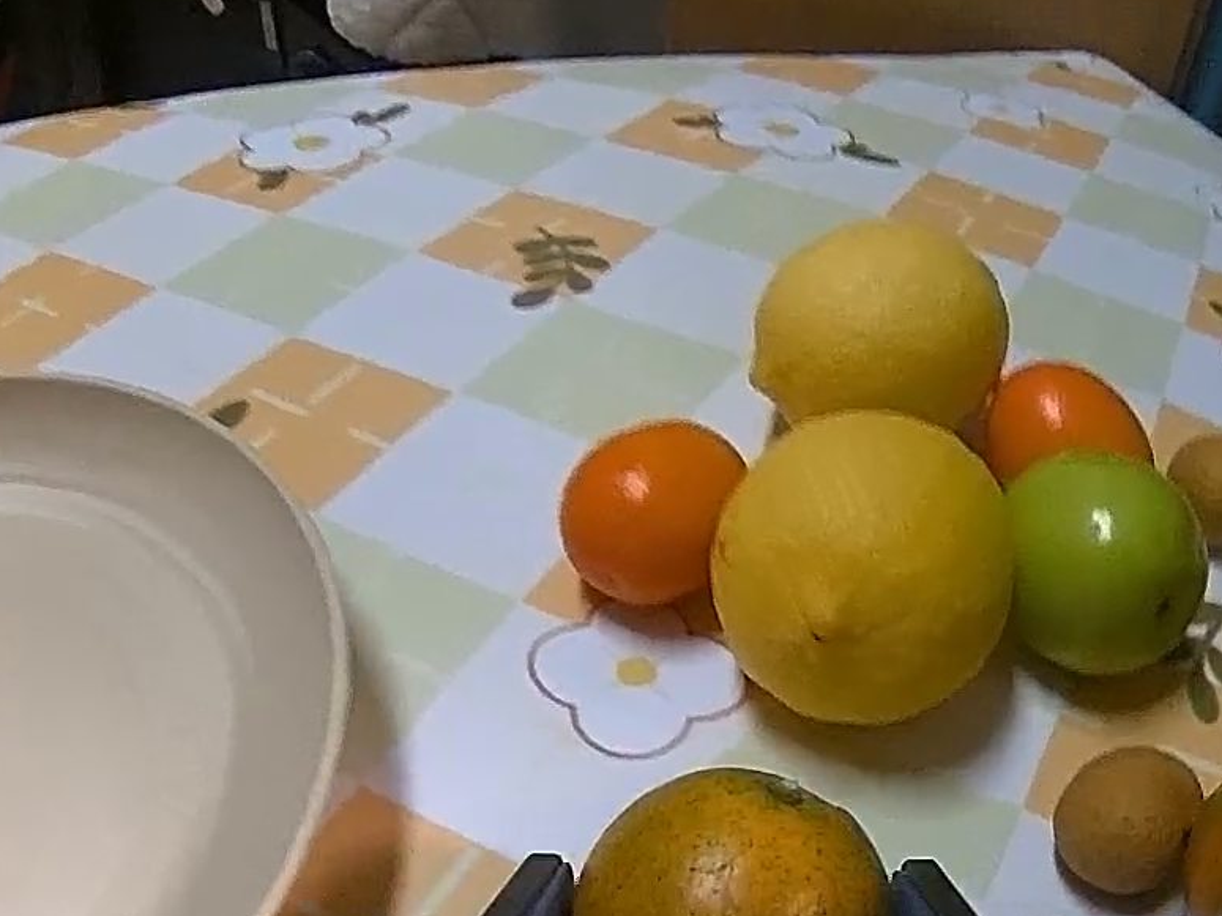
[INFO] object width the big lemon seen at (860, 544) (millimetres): 56
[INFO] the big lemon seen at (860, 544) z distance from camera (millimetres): 199
